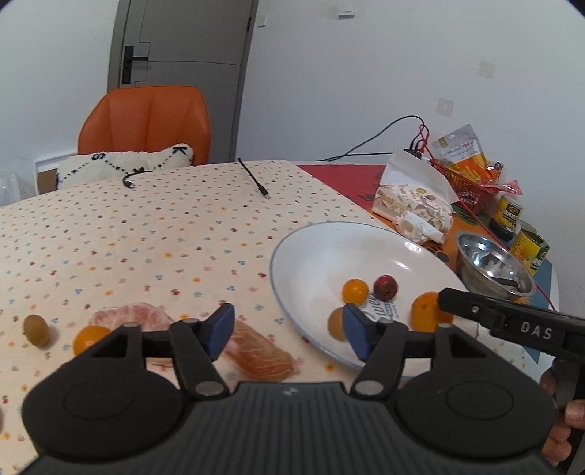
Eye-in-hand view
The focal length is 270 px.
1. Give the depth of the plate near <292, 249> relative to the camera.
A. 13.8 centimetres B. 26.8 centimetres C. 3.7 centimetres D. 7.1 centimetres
B. 26.8 centimetres
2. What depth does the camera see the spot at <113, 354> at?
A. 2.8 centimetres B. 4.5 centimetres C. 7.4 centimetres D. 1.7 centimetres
C. 7.4 centimetres
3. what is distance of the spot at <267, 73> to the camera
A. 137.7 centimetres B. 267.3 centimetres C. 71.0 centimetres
A. 137.7 centimetres
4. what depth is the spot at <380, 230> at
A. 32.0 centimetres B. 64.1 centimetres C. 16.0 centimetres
A. 32.0 centimetres
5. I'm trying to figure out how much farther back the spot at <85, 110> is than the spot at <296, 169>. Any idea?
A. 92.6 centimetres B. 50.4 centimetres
B. 50.4 centimetres
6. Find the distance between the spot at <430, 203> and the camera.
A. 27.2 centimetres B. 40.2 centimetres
B. 40.2 centimetres
